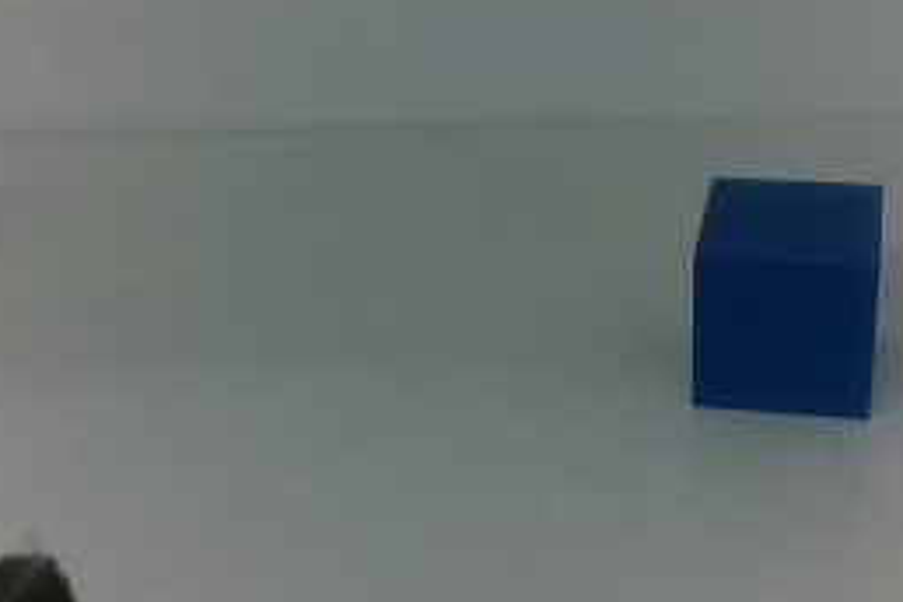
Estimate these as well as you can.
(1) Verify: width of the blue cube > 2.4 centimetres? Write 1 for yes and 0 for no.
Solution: 1
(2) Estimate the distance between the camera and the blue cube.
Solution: In camera coordinates, the blue cube has a depth of 44.1 centimetres.
